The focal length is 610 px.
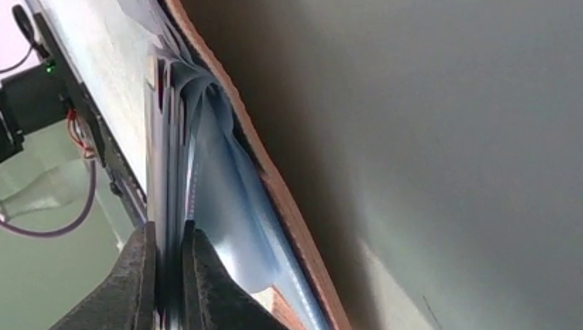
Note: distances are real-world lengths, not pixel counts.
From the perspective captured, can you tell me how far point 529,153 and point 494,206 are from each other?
0.012m

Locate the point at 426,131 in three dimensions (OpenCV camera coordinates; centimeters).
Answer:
(1.9, -0.5, 9.6)

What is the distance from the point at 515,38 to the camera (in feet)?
0.240

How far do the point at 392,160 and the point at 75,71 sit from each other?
50.5cm

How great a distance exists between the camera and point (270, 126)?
0.153 metres

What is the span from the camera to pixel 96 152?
583 millimetres

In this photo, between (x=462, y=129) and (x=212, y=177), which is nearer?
(x=462, y=129)

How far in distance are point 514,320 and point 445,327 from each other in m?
0.021

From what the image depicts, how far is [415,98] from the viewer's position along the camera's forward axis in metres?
0.094

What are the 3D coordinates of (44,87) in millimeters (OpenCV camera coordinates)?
(-246, -78, 578)

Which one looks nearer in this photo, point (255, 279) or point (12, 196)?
point (255, 279)

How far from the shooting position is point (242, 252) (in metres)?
0.153

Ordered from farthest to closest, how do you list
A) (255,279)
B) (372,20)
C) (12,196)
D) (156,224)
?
(12,196) → (255,279) → (156,224) → (372,20)

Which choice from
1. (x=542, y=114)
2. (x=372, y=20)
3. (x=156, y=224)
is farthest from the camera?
(x=156, y=224)

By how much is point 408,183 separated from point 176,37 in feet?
0.233

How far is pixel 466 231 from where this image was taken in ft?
0.321

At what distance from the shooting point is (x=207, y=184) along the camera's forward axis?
141 millimetres

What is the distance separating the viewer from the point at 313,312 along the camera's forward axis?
0.144 metres

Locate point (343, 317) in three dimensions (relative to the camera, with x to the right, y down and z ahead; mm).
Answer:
(11, 35, 143)

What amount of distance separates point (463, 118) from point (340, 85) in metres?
0.031

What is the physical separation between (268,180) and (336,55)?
0.040m

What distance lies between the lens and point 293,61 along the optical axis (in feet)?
0.414
